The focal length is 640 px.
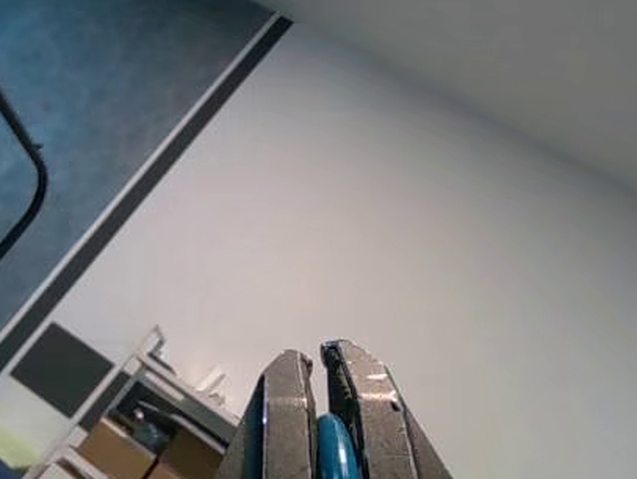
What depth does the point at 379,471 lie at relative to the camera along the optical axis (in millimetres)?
75

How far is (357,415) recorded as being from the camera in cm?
8.5

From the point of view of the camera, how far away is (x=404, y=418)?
0.277 ft

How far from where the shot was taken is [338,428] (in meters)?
0.082
